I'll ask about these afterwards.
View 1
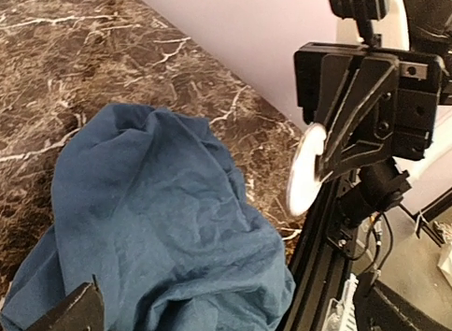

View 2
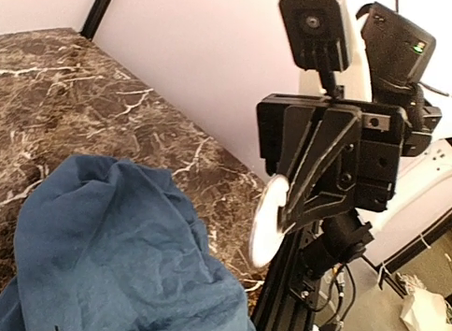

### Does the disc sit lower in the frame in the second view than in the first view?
yes

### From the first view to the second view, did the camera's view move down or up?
up

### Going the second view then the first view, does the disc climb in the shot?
yes

